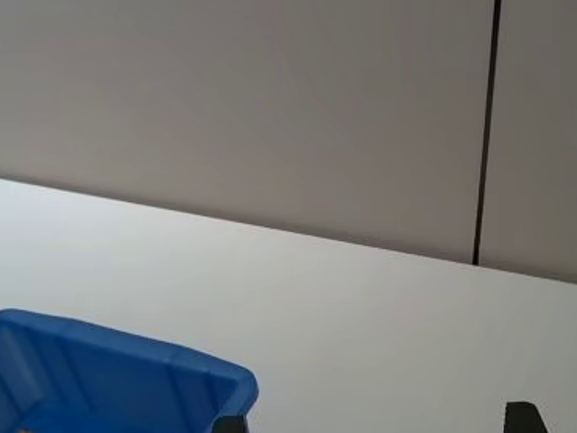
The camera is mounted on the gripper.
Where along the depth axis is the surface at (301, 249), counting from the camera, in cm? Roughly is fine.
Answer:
Estimated at 52 centimeters.
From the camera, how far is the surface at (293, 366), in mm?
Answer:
It's 411 millimeters away.
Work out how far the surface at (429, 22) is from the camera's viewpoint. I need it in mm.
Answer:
Roughly 413 millimeters.
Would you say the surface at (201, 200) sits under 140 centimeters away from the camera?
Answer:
Yep.
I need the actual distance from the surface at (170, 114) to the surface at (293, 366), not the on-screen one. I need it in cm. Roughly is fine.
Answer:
My estimate is 26 centimeters.
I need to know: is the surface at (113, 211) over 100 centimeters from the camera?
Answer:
Nope.
